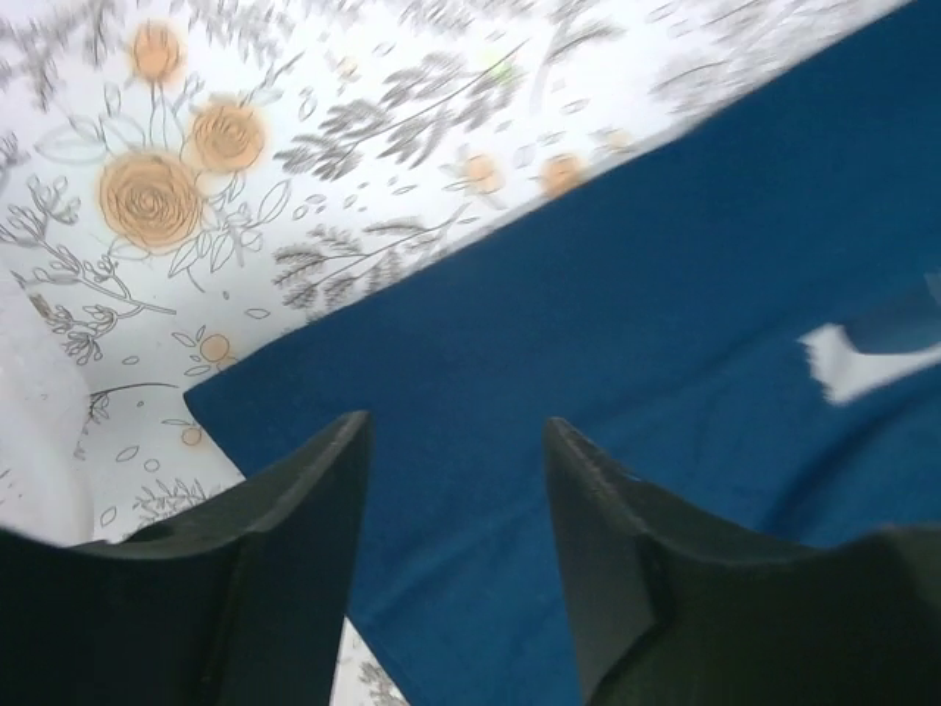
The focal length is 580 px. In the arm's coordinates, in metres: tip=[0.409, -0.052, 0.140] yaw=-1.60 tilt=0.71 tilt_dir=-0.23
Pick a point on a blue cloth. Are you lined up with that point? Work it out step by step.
Blue cloth: pixel (641, 309)
Going straight down, the gripper lands at: (414, 351)
Gap right in the picture ≈ 0.108 m
Gap up in the picture ≈ 0.018 m
Picture right, in the arm's axes = (cos(yaw), sin(yaw)) = (cos(-1.60), sin(-1.60)) = (-0.029, -1.000)
Picture up, in the arm's axes = (-sin(yaw), cos(yaw)) = (1.000, -0.029)
Move = gap right · picture right + gap up · picture up = 0.108 · (-0.029, -1.000) + 0.018 · (1.000, -0.029) = (0.015, -0.109) m
Goal = tip + move = (0.409, -0.052) + (0.015, -0.109) = (0.424, -0.161) m
Distance to move = √(0.015² + (-0.109)²) = 0.110 m
Lined up (within 0.02 m)? 0.110 ≥ 0.02, so no
